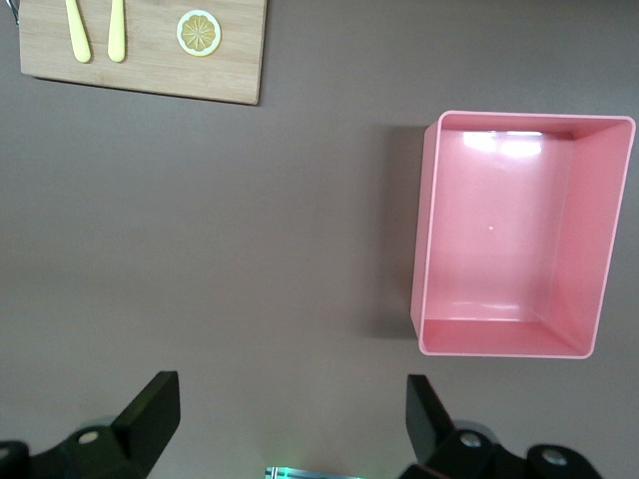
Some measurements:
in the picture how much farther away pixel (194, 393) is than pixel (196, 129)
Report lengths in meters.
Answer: 0.088
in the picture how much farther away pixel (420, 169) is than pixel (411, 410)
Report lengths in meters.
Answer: 0.434
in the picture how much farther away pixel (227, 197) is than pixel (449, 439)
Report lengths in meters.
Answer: 0.481
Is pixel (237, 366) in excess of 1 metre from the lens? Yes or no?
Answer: No
